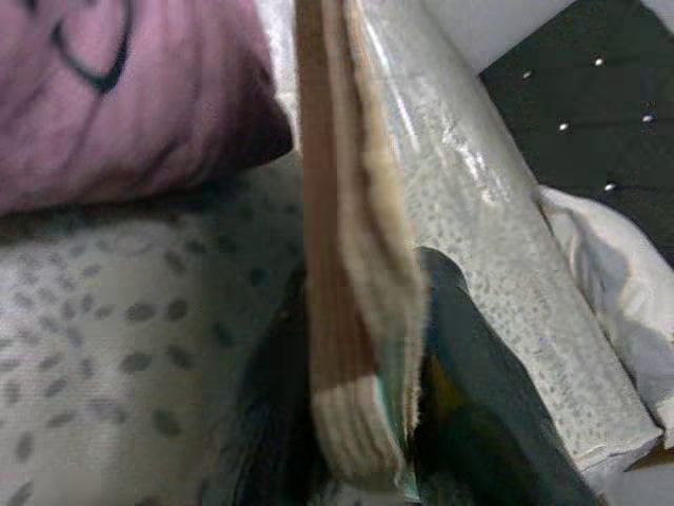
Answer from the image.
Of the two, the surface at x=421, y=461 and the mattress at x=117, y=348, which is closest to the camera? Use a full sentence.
Comparing how far the surface at x=421, y=461 and the mattress at x=117, y=348 are from the camera, the nearer is the surface at x=421, y=461.
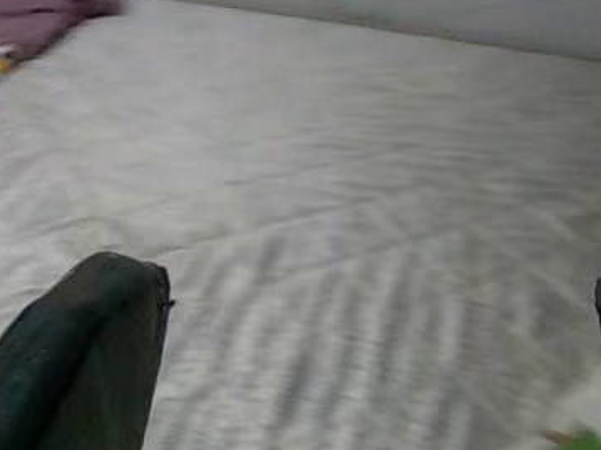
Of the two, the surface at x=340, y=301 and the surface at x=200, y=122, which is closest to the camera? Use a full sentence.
Comparing how far the surface at x=340, y=301 and the surface at x=200, y=122 are from the camera, the nearer is the surface at x=340, y=301.
